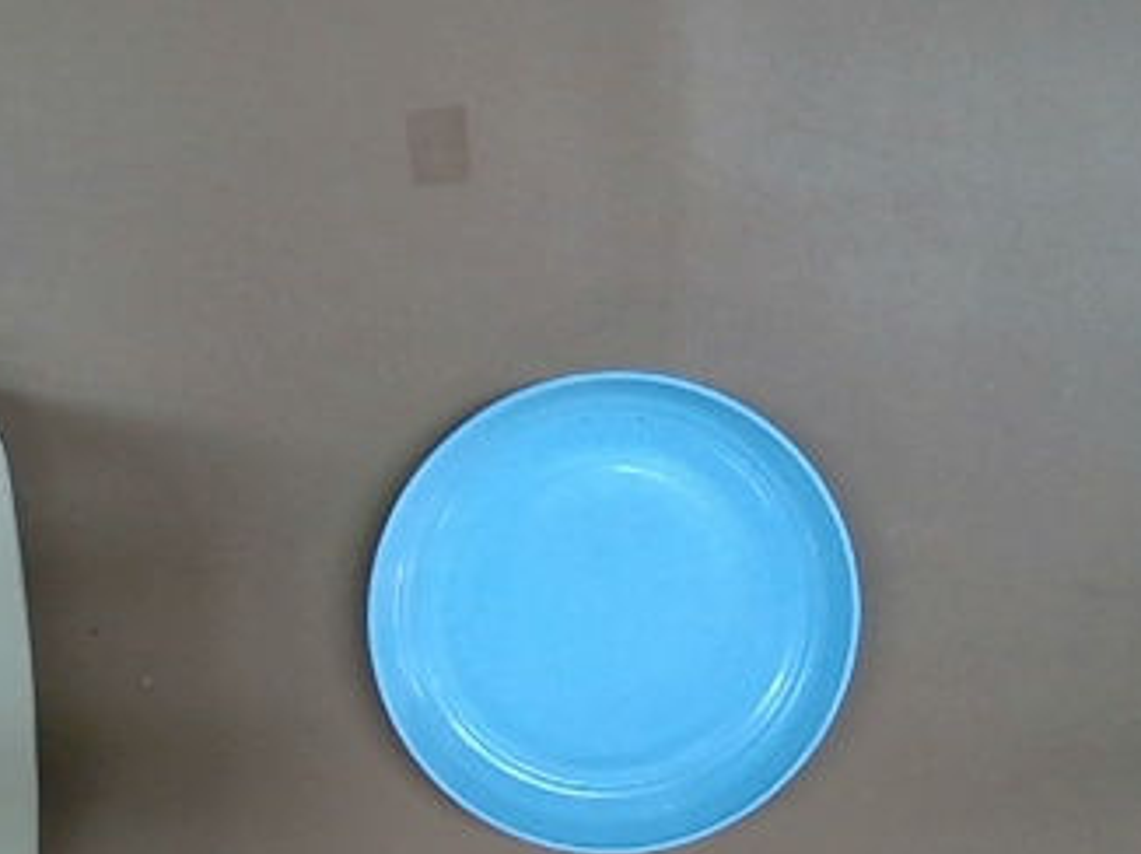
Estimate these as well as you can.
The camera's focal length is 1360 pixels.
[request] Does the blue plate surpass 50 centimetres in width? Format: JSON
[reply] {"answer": false}
